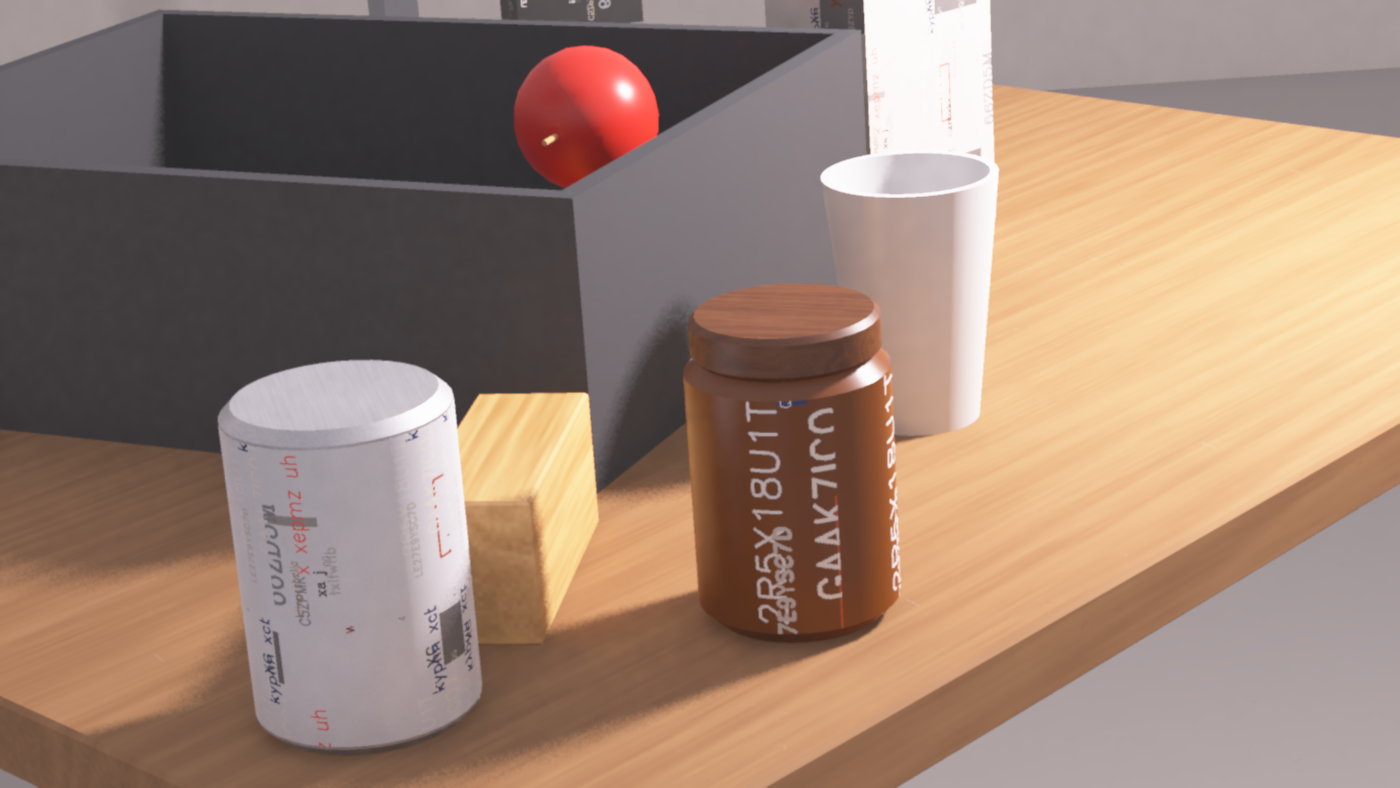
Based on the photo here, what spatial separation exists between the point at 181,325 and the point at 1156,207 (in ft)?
1.740

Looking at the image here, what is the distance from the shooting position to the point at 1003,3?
4.652 metres

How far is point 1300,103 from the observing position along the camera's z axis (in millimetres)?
4498

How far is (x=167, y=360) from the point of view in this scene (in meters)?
1.130

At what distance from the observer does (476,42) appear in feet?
4.450

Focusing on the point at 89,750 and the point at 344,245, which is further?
the point at 344,245

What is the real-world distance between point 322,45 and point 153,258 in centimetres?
30.7

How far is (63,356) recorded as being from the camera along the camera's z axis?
3.783 ft

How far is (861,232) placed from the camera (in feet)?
3.515

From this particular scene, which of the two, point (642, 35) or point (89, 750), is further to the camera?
point (642, 35)

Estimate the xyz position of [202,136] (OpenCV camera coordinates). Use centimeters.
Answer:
(-26.5, -13.7, 144.5)

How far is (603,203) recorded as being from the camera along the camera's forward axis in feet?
3.435

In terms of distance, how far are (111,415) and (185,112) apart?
1.094 ft

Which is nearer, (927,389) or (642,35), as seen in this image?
(927,389)

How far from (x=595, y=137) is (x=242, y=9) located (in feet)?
11.795

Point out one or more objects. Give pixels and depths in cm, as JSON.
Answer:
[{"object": "cup", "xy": [920, 272], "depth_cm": 107.1}, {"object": "jar", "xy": [792, 462], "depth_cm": 89.2}]

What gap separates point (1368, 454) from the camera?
3.514 feet

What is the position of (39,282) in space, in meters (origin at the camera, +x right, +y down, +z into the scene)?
(-0.279, -0.047, 1.145)
